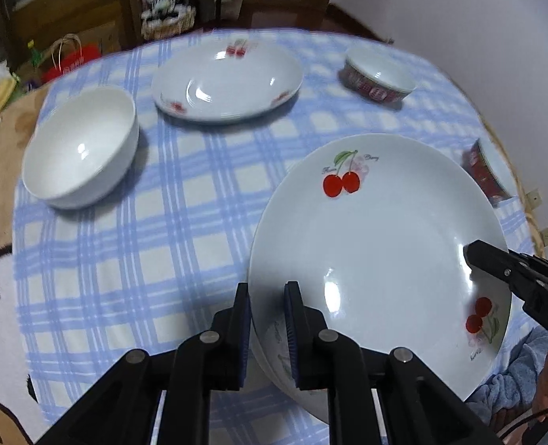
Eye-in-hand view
(1) Based on this photo, what's the distance between the point at (80, 172) and the point at (374, 78), in m?
Solution: 0.370
(2) How far apart, point to point, are the point at (362, 247) and the point at (179, 263), in m?
Solution: 0.143
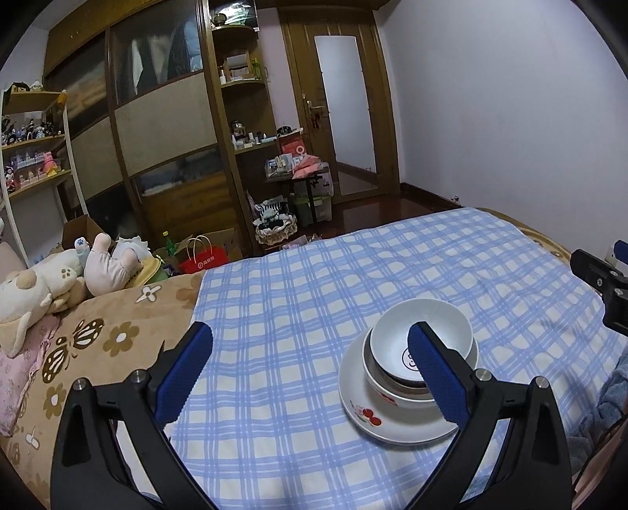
(3) Based on this photo, what's the distance between the point at (388, 343) and the point at (295, 201), in m?
Solution: 1.599
(4) How far apart, point to point, are the point at (322, 410) and the point at (488, 280), in m?
Solution: 0.378
